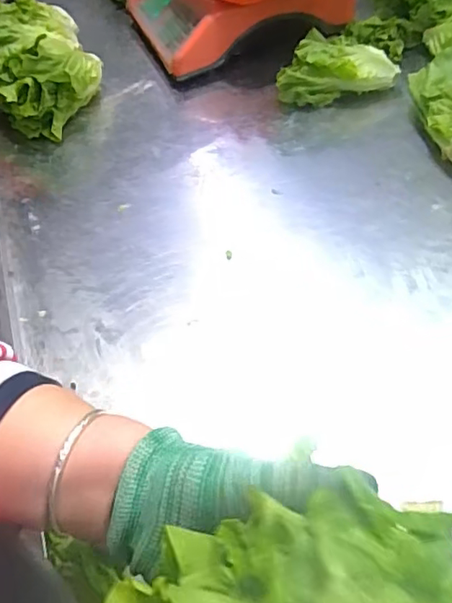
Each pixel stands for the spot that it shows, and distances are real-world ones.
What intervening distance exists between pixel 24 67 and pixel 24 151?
11.2 cm

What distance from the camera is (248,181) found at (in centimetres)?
64.6

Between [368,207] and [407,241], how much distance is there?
0.058 m

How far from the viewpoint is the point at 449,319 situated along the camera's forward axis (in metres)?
0.521

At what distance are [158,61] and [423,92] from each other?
39.6cm

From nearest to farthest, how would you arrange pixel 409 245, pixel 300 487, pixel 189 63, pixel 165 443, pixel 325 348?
pixel 300 487 < pixel 165 443 < pixel 325 348 < pixel 409 245 < pixel 189 63

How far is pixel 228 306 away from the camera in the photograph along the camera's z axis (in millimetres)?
546

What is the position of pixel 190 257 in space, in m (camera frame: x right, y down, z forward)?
(-0.038, -0.048, 0.579)

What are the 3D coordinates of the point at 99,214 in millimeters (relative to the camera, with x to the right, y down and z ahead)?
(-149, -102, 622)

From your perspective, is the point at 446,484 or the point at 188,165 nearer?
the point at 446,484

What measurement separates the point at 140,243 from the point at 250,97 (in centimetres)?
30.3

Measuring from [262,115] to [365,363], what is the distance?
1.253 ft

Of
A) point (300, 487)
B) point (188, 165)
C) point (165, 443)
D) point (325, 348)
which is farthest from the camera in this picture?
point (188, 165)

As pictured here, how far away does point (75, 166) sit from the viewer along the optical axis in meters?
0.677

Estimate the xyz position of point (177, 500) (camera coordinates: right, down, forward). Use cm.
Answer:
(-2.3, 9.1, 26.4)

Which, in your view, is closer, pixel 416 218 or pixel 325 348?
pixel 325 348

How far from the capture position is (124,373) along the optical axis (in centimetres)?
51.7

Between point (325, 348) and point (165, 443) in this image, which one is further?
point (325, 348)

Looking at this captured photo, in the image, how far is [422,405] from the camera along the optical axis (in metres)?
0.486

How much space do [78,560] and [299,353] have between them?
0.252m

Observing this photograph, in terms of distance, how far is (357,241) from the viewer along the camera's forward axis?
57.7cm

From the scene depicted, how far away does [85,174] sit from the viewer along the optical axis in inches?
26.20

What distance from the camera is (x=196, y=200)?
62.9 centimetres
